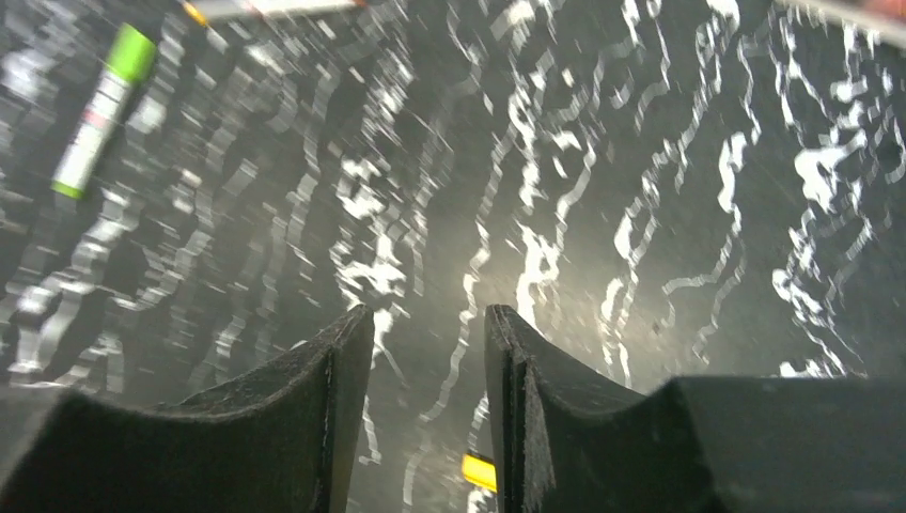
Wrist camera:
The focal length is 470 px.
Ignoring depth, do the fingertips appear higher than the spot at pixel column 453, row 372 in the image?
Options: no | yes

yes

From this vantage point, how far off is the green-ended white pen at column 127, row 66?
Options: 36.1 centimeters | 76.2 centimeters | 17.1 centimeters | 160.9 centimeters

36.1 centimeters

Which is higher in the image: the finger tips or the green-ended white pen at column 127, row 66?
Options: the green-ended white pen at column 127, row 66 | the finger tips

the green-ended white pen at column 127, row 66

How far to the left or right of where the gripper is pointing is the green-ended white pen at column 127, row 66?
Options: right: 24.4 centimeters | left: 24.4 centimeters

left: 24.4 centimeters

